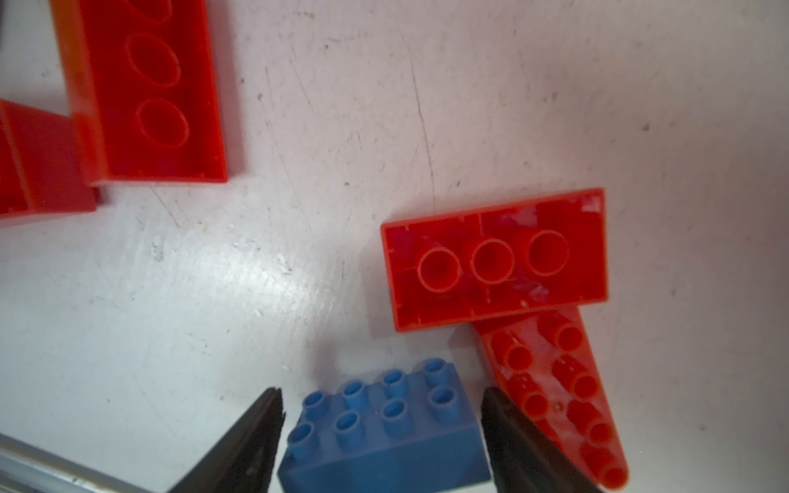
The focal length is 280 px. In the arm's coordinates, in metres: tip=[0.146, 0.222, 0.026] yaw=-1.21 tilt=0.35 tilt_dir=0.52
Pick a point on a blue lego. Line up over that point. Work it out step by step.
Blue lego: pixel (384, 440)
Where the gripper would land: (377, 402)
Error right in the picture ≈ 0.003 m
Error up in the picture ≈ -0.004 m
Picture right, in the arm's axes = (cos(yaw), sin(yaw)) = (cos(-1.21), sin(-1.21)) = (0.353, -0.936)
Picture up, in the arm's axes = (-sin(yaw), cos(yaw)) = (0.936, 0.353)
Move = error right · picture right + error up · picture up = 0.003 · (0.353, -0.936) + (-0.004) · (0.936, 0.353) = (-0.003, -0.004) m
Target = tip + move = (0.146, 0.222) + (-0.003, -0.004) = (0.143, 0.218) m
Distance to move = √((-0.003)² + (-0.004)²) = 0.005 m
Lined up before the move (within 0.02 m)? 0.005 < 0.02, so yes
